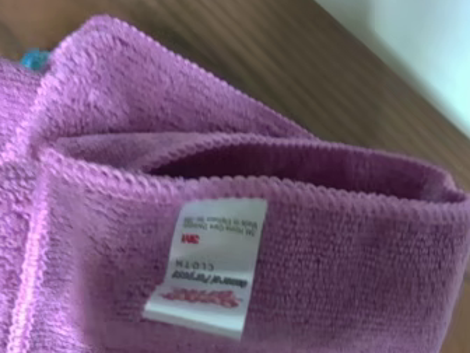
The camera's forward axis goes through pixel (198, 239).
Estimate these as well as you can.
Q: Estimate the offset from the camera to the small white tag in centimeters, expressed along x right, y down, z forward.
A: (0.1, 1.2, 10.3)
